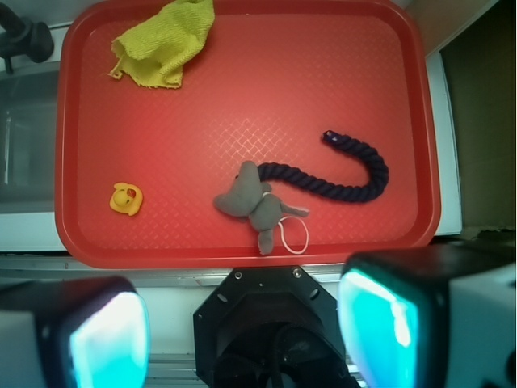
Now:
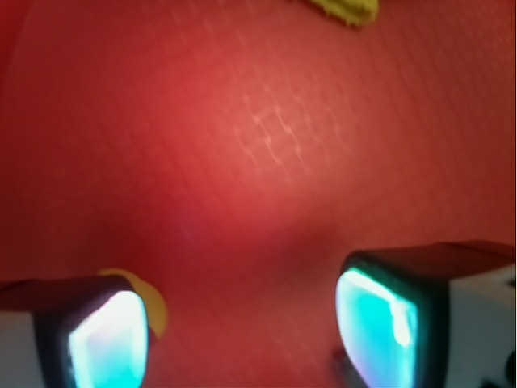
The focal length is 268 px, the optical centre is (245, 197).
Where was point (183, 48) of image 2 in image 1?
[125, 117]
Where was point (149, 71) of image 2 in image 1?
[116, 128]
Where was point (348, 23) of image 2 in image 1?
[174, 88]
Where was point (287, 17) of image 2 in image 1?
[154, 95]
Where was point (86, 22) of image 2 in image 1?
[92, 120]
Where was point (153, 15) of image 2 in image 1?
[113, 111]
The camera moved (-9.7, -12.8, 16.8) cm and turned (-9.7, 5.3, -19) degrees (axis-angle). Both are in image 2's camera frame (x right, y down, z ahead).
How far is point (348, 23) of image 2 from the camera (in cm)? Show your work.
In image 1: (174, 88)
Lens distortion: too large to triangulate
Depth ≈ 10.3 cm
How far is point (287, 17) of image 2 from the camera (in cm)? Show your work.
In image 1: (154, 95)
Lens distortion: too large to triangulate
Depth ≈ 10.2 cm
